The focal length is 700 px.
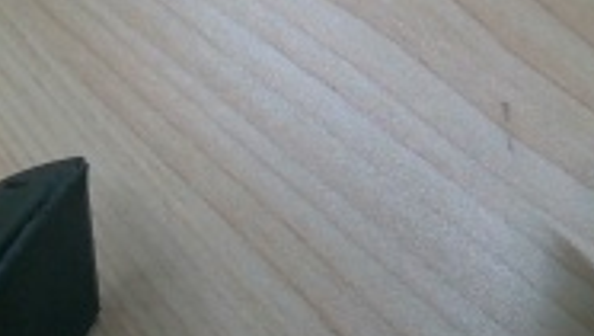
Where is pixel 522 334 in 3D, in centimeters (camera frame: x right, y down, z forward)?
(3.3, 2.4, 10.2)

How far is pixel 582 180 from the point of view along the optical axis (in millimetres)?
114

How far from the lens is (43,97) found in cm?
12.0

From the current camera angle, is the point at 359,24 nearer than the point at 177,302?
No

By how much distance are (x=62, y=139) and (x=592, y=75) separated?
0.093 meters

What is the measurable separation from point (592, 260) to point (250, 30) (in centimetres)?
7.0

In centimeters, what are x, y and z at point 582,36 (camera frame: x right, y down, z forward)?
(5.3, -2.4, 12.7)

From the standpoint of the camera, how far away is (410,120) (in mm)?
118

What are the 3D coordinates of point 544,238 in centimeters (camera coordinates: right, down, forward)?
(3.9, 1.1, 10.9)

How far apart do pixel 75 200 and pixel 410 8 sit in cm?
7.5

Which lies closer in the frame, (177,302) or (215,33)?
(177,302)

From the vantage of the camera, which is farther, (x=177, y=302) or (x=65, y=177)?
(x=177, y=302)

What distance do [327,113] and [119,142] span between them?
1.39 inches

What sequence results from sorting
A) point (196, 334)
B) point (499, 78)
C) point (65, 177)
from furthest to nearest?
1. point (499, 78)
2. point (196, 334)
3. point (65, 177)

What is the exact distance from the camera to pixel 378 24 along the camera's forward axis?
0.128 meters

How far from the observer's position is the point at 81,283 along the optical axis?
8.4 centimetres

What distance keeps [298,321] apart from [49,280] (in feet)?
0.132

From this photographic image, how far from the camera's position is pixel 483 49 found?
12.5 centimetres

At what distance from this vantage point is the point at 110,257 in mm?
107

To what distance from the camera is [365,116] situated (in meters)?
0.119

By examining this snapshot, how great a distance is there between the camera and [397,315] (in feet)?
0.339

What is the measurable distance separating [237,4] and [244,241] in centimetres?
4.7

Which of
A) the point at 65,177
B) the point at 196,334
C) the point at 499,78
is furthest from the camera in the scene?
the point at 499,78
